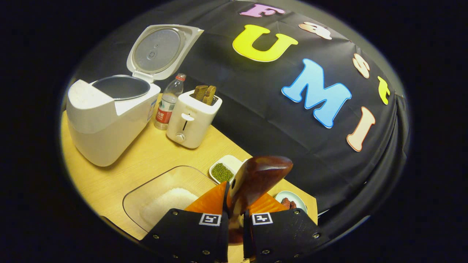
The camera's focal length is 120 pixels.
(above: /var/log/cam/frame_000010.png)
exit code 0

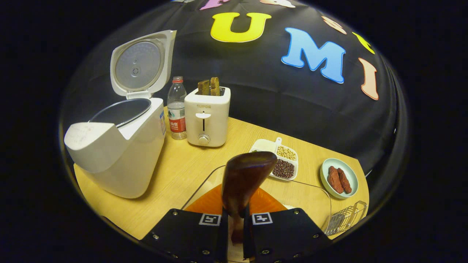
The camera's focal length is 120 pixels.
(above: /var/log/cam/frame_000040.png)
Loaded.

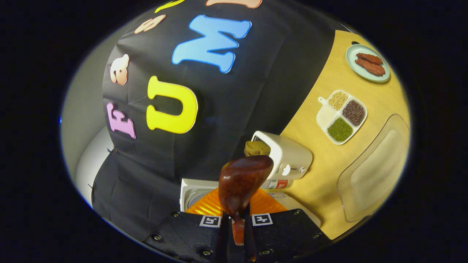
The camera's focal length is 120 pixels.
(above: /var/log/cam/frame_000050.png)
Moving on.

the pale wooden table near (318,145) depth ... 33.2 centimeters
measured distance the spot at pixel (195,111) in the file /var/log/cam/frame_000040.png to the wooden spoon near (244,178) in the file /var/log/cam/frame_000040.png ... 25.3 centimeters
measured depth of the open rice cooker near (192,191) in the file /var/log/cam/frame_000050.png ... 26.9 centimeters
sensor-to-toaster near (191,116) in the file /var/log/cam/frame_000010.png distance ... 29.9 centimeters
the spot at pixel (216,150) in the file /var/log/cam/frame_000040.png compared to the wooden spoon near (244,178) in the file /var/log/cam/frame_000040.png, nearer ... the wooden spoon near (244,178) in the file /var/log/cam/frame_000040.png
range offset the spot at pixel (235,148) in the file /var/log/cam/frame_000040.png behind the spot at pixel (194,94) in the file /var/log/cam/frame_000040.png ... 6.9 centimeters
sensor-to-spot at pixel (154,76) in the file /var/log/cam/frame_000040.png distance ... 22.8 centimeters
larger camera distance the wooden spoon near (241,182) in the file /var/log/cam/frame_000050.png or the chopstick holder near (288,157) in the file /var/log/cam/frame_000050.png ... the chopstick holder
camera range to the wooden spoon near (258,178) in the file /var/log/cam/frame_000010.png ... 6.2 centimeters
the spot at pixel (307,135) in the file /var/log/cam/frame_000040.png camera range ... 54.2 centimeters
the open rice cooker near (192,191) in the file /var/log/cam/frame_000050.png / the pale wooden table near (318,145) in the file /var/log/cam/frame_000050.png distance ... 43.0 centimeters
